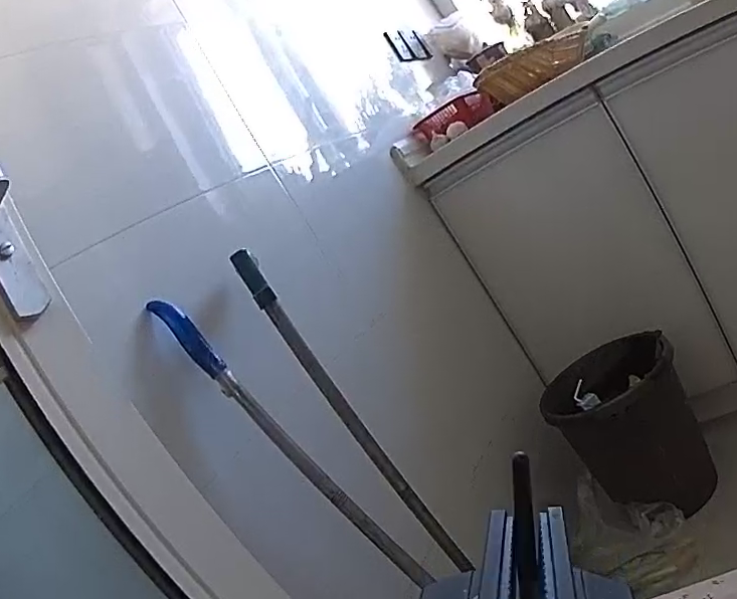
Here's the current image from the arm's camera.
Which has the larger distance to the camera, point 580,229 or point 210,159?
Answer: point 580,229
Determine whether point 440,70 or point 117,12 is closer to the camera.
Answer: point 117,12
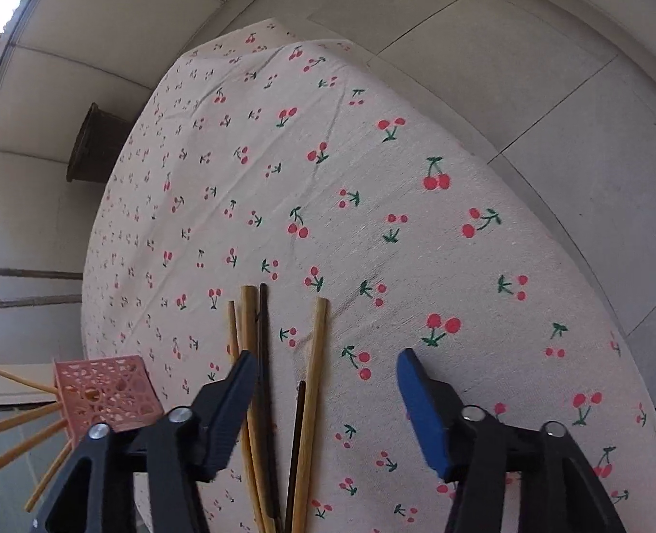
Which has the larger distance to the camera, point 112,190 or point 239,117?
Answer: point 112,190
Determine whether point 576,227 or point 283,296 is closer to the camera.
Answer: point 283,296
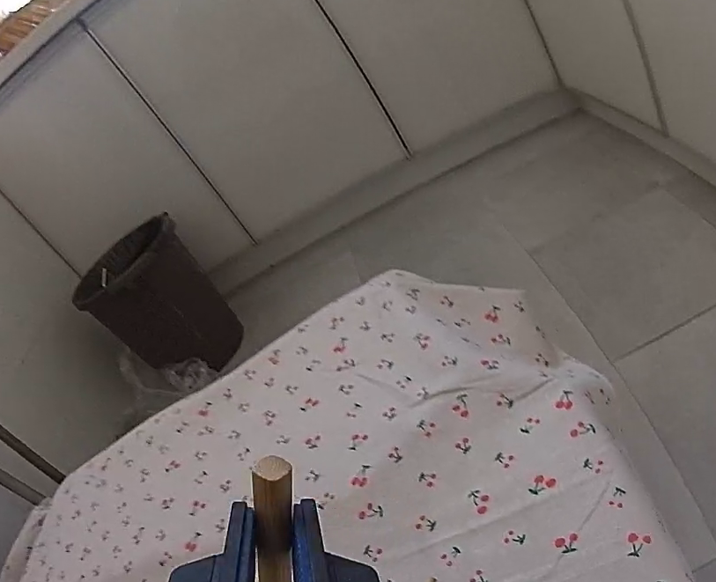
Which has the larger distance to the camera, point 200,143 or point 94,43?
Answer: point 200,143
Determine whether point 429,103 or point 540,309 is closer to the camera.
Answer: point 540,309
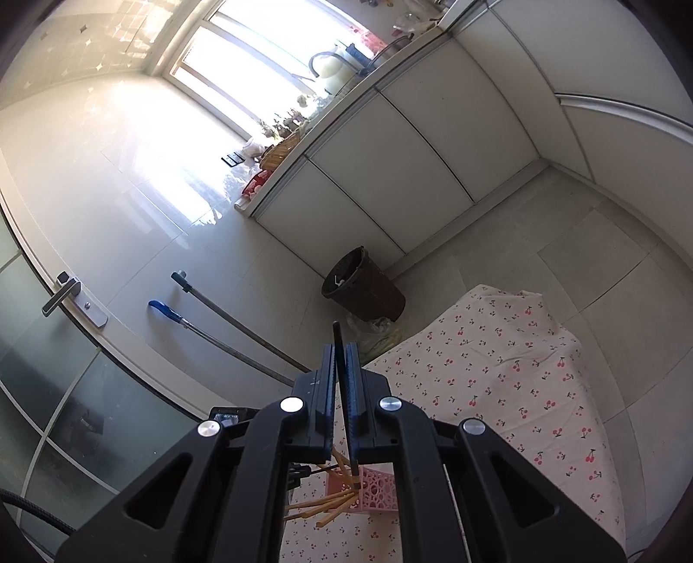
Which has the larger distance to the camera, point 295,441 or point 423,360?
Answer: point 423,360
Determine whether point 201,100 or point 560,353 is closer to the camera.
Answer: point 560,353
